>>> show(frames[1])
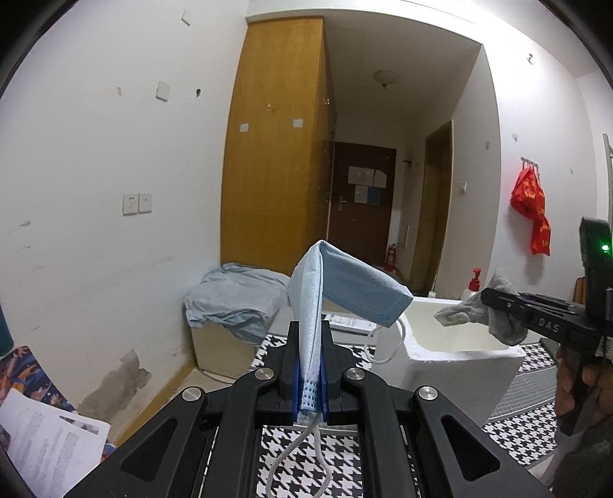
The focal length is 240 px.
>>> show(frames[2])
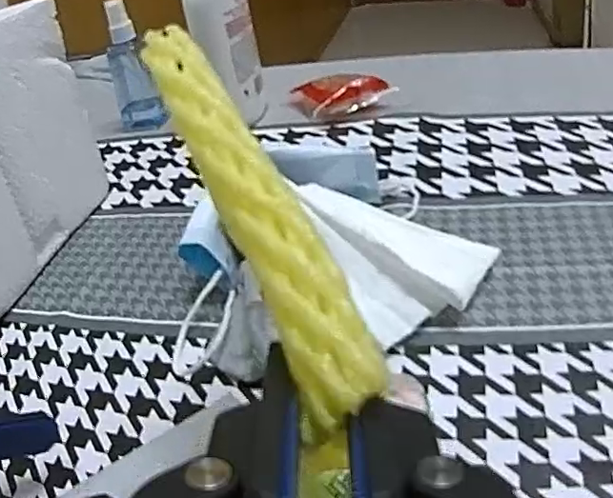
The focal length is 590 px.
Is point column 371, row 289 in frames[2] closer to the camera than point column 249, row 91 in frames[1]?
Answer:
Yep.
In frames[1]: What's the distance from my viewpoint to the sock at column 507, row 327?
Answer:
17.2 centimeters.
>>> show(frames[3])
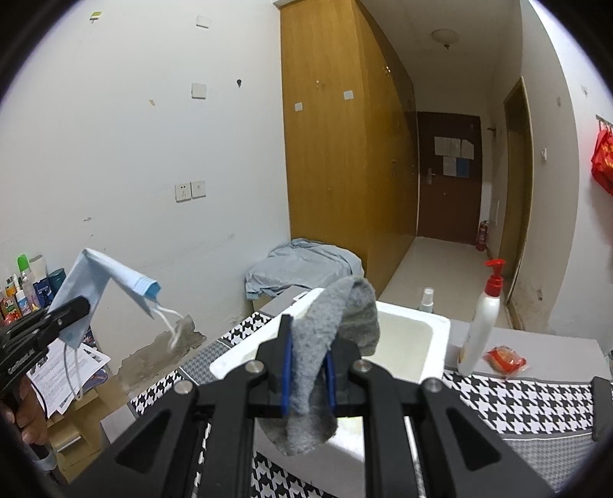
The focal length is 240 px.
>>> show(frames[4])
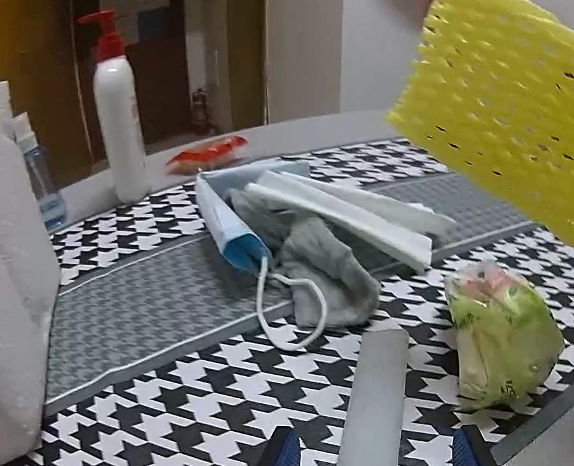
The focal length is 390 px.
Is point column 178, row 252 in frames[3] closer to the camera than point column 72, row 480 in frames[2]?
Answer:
Nope.
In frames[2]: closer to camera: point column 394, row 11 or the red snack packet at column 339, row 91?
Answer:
The red snack packet at column 339, row 91.
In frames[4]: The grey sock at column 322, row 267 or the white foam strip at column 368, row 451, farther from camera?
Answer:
The grey sock.
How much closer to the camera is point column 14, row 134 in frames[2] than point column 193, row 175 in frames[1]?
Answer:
79.8 centimeters.
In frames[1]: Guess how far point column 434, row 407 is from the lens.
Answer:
5.7 centimeters.
